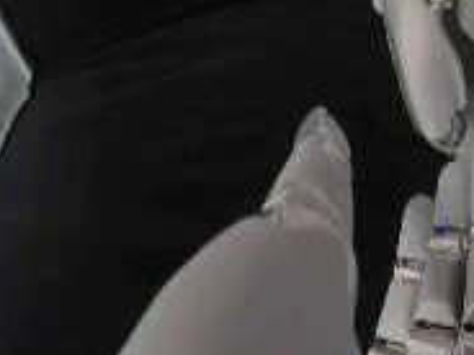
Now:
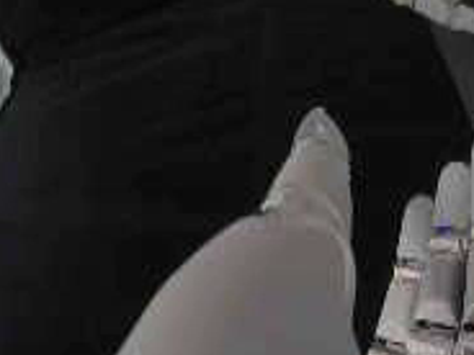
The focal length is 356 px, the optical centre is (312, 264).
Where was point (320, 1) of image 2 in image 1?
[339, 22]
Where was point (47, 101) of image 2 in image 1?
[64, 109]
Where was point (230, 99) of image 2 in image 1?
[247, 118]
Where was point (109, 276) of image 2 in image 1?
[122, 290]
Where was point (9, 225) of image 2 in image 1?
[22, 231]
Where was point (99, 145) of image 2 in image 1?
[115, 157]
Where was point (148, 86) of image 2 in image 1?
[165, 100]
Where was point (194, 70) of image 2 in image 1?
[212, 87]
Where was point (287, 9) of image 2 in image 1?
[305, 29]
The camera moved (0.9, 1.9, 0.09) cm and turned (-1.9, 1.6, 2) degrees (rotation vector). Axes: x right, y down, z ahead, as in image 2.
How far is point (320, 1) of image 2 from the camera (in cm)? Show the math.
Match in image 1: (339, 22)
Lens distortion: too large to triangulate
Estimated depth ≈ 114.4 cm
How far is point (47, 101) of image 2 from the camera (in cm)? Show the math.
Match in image 1: (64, 109)
Lens distortion: too large to triangulate
Estimated depth ≈ 120.0 cm
